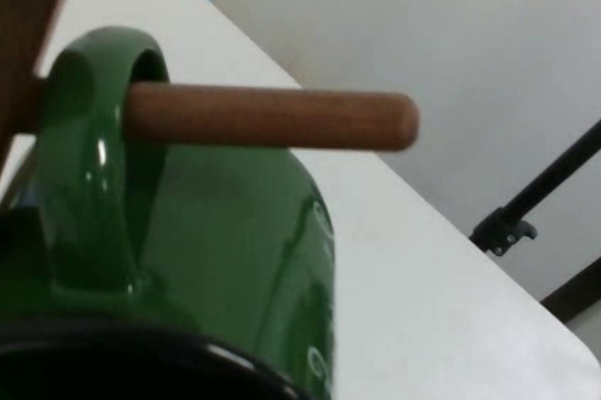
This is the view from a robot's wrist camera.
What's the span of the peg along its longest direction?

1.9 inches

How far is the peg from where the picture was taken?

5.5 inches

